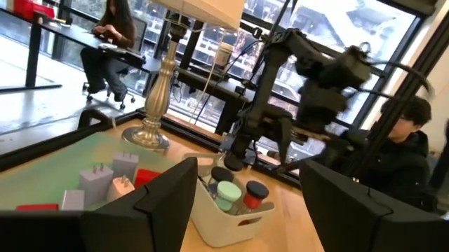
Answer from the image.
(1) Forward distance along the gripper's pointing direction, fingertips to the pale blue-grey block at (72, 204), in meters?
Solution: 0.160 m.
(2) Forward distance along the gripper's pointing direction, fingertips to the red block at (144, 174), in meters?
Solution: 0.264 m.
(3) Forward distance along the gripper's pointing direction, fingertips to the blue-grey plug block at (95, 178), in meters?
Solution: 0.215 m.
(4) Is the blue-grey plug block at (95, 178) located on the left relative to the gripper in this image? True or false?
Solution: True.
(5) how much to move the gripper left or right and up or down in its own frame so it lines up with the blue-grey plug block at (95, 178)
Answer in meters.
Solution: Left 0.220 m; down 0.143 m.
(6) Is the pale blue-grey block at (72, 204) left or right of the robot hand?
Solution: Left.
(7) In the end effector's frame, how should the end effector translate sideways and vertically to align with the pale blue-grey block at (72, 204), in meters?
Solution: Left 0.224 m; down 0.150 m.
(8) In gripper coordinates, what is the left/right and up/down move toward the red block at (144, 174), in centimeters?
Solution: Left 16.2 cm; down 16.6 cm.
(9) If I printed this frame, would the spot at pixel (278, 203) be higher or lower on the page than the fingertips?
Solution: Lower.
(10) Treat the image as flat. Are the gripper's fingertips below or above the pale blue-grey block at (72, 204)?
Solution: Above.
